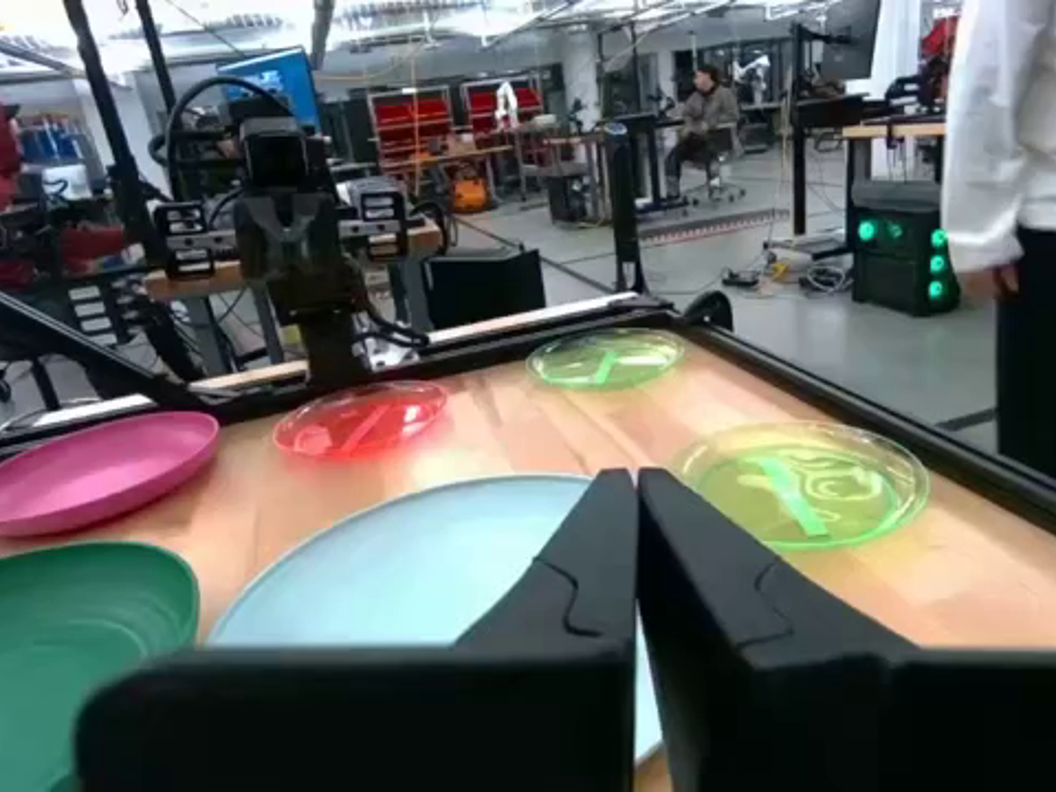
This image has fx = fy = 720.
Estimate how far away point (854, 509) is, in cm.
41.6
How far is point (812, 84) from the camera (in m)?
3.890
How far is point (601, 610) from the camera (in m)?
0.065
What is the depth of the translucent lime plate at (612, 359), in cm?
73.9
